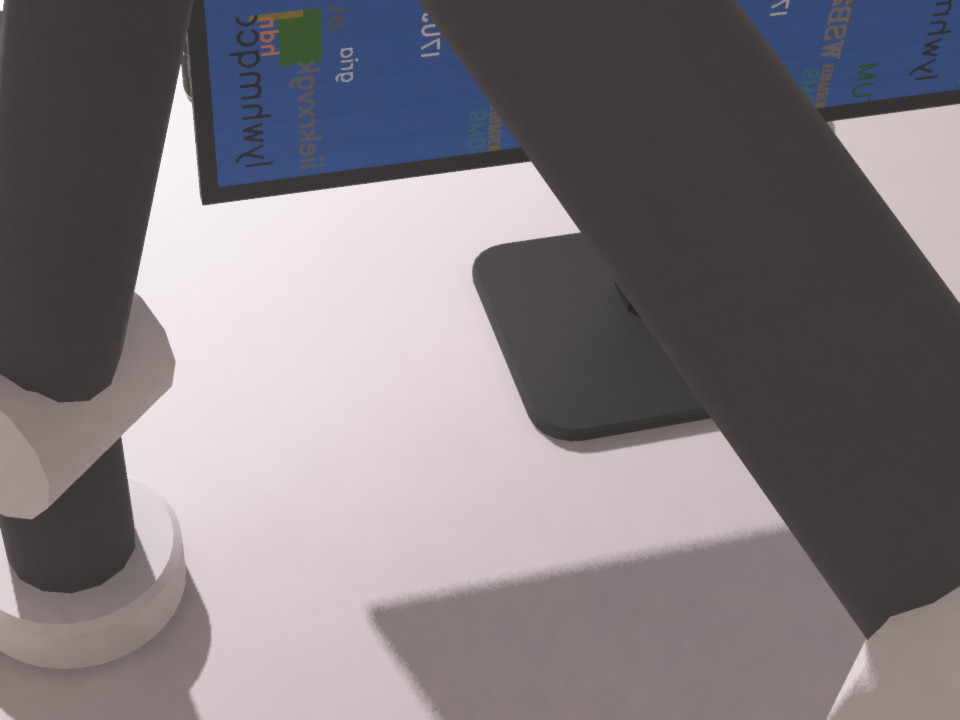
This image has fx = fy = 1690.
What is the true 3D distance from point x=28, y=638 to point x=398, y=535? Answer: Straight line: 7.9 in.
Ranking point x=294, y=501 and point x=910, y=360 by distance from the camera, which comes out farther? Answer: That would be point x=294, y=501.
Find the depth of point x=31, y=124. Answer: 23.7 in.
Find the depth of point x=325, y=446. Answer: Estimated at 37.5 in.
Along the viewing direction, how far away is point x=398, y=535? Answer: Maybe 35.7 in.
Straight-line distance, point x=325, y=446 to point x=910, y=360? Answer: Approximately 24.0 in.
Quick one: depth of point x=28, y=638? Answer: Point x=28, y=638 sits about 32.1 in away.
